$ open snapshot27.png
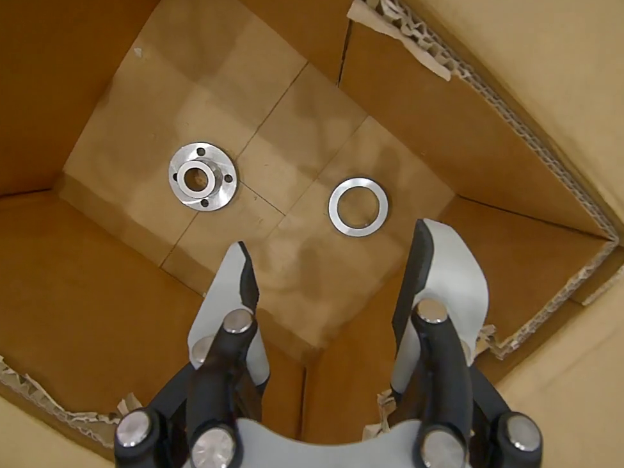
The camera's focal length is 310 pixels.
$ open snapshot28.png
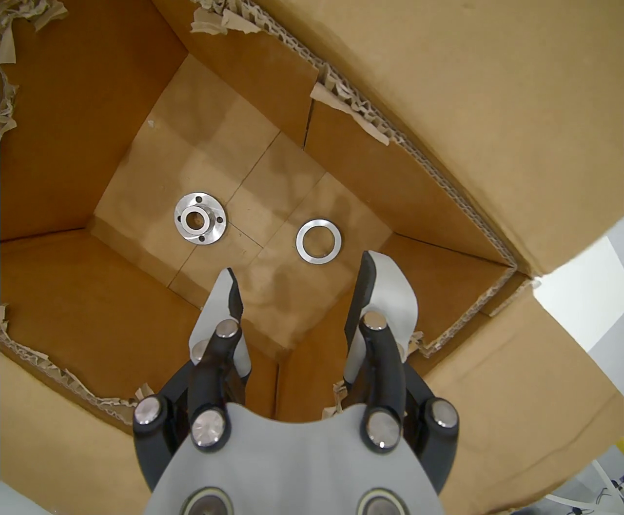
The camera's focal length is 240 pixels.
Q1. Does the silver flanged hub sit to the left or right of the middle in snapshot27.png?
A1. left

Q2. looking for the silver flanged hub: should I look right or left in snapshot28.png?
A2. left

